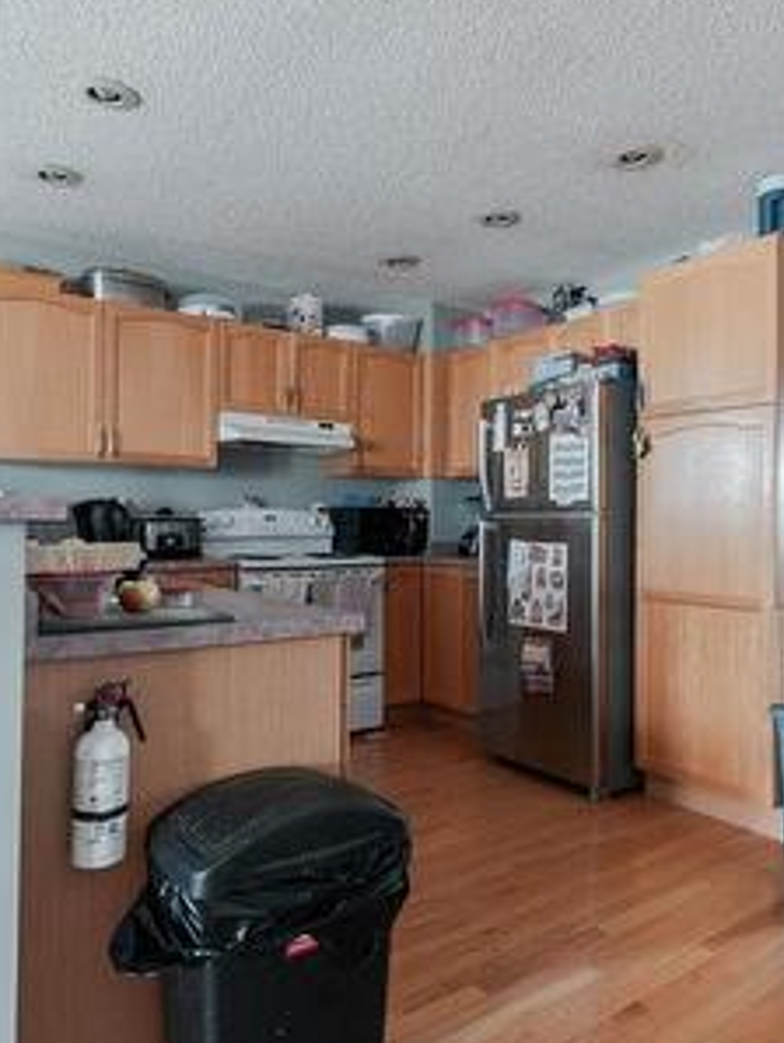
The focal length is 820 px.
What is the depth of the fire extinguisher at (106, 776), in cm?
122.3
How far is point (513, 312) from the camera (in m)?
4.398
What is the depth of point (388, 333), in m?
4.617
